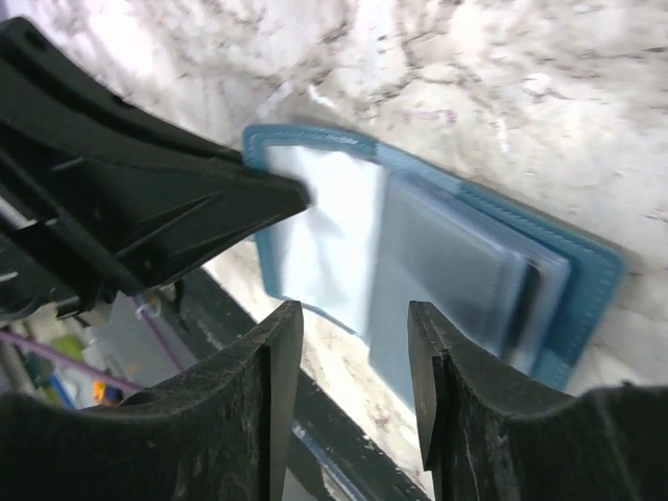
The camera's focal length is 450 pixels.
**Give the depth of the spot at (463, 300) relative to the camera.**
0.153 m

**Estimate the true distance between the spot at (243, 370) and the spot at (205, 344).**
0.346 m

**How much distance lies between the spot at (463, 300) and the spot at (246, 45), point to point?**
0.159 m

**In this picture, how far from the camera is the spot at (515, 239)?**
0.136 m

